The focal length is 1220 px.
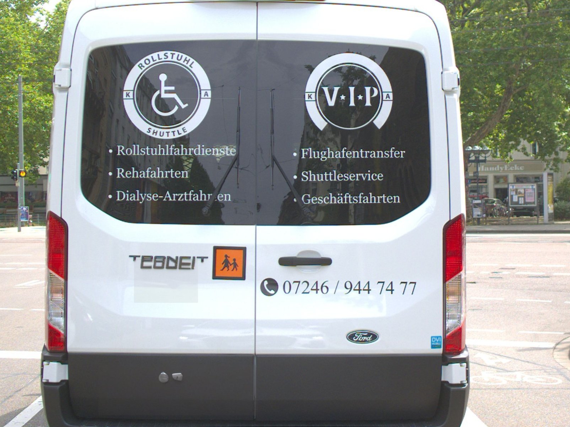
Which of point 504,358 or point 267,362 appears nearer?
point 267,362

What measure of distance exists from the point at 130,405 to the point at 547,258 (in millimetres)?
22211

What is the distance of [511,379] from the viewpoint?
10.5 meters

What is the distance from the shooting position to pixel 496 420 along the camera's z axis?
27.8 feet

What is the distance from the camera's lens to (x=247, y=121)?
5.27 m

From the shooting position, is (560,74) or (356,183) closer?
(356,183)

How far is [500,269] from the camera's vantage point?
77.9 feet

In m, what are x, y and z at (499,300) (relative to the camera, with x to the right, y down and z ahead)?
(3.21, 1.29, 18.32)

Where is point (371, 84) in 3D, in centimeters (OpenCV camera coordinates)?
(39, -57, 543)

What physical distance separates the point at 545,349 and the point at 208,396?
7957 mm

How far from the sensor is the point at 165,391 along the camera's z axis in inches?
210

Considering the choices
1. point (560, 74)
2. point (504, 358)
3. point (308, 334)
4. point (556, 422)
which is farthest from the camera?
point (560, 74)

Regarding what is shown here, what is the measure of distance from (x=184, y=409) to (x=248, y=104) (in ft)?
4.47

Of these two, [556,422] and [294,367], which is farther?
[556,422]

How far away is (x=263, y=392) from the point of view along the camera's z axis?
5.26m

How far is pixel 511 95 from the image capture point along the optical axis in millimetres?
69085

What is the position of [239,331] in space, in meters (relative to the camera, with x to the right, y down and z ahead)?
(-0.19, 0.50, 5.25)

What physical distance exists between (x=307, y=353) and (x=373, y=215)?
0.66 metres

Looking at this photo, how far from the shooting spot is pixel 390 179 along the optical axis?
567 cm

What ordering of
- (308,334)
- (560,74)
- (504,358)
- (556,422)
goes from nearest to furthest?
(308,334) → (556,422) → (504,358) → (560,74)

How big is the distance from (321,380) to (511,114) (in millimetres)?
57908

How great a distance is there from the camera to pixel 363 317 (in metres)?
5.27

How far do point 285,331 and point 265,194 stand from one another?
23.4 inches
